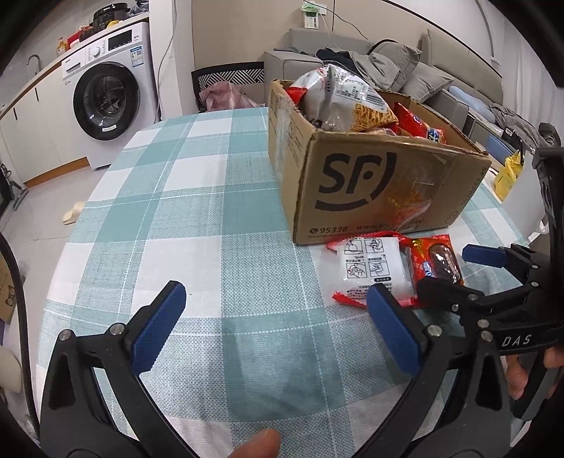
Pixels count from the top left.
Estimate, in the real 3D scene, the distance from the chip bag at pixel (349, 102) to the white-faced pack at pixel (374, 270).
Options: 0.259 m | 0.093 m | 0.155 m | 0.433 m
0.155 m

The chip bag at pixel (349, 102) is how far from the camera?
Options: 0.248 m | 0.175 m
0.175 m

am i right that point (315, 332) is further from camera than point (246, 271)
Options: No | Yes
No

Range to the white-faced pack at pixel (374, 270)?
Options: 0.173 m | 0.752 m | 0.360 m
0.173 m

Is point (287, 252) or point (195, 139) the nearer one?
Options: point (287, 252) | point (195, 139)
point (287, 252)

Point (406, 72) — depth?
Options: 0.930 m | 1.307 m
1.307 m

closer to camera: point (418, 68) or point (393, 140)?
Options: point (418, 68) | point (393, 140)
point (393, 140)

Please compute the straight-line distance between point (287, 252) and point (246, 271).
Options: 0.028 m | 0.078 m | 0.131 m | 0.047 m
0.047 m

